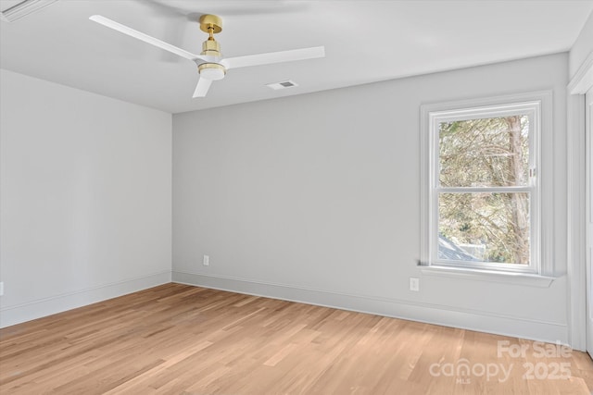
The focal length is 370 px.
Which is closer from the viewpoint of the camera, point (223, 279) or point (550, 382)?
point (550, 382)

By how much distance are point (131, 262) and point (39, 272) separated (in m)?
1.05

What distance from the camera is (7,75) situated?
344cm

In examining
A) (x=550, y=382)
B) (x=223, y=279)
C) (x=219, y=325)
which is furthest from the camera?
(x=223, y=279)

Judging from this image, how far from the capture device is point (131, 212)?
4.61m

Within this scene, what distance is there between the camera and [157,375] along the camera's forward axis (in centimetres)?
251

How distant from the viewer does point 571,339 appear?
9.55ft

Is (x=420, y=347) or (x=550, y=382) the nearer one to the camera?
(x=550, y=382)

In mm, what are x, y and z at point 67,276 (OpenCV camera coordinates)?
(-2418, 831, 3916)

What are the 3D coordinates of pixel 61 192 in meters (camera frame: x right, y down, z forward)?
(-2.45, -0.05, 3.87)

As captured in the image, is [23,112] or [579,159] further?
[23,112]

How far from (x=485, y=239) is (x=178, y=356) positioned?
2.78 metres

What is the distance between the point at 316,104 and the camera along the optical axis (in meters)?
4.07

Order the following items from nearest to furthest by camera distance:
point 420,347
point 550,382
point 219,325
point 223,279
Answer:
point 550,382
point 420,347
point 219,325
point 223,279

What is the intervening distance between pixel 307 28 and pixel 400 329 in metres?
2.62

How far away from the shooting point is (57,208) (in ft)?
12.6

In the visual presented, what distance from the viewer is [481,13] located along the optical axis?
7.72 feet

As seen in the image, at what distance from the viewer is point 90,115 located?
4133 millimetres

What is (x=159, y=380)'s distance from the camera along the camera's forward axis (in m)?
2.43

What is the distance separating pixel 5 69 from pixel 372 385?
4083mm

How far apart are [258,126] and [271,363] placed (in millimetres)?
2739

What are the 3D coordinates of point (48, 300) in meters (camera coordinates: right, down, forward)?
(-2.50, 1.04, 3.74)

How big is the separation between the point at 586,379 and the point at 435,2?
260 cm
